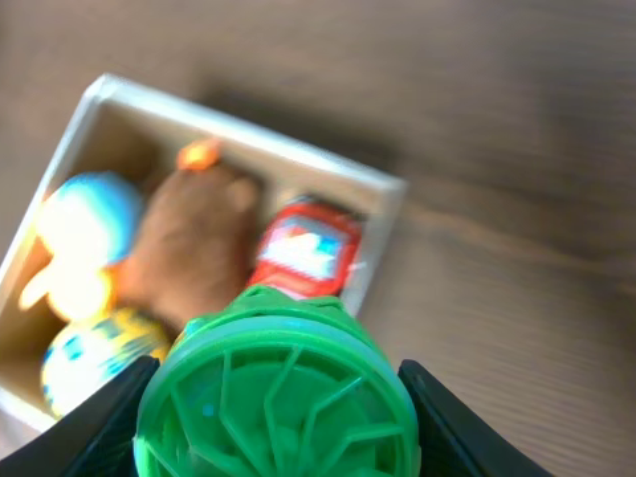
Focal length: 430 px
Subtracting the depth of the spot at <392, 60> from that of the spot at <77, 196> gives -11.4 cm.
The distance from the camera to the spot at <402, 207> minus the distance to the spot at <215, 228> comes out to 6.3 cm.
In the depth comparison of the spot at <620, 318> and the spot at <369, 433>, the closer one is the spot at <369, 433>.
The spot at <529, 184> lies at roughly 32.0 cm from the camera.
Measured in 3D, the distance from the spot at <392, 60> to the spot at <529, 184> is 13.7 cm.
